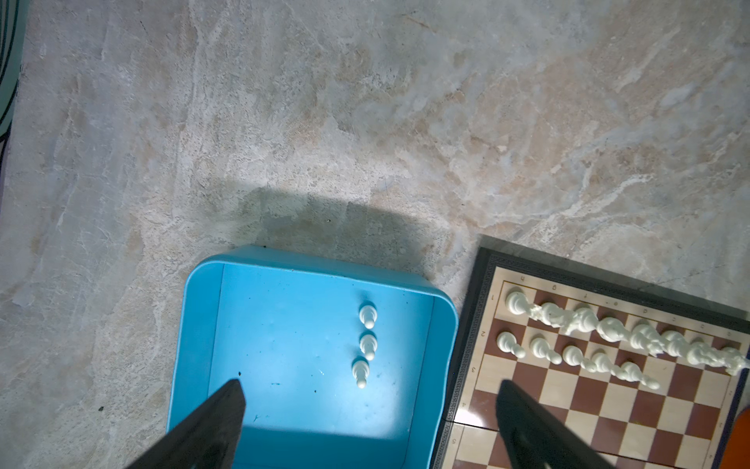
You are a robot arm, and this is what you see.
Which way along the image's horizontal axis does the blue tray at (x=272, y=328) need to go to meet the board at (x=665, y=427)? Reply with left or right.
right

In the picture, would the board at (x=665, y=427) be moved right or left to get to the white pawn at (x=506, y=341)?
left

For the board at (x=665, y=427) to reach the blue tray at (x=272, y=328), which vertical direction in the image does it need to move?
up

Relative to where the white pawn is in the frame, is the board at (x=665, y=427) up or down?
down

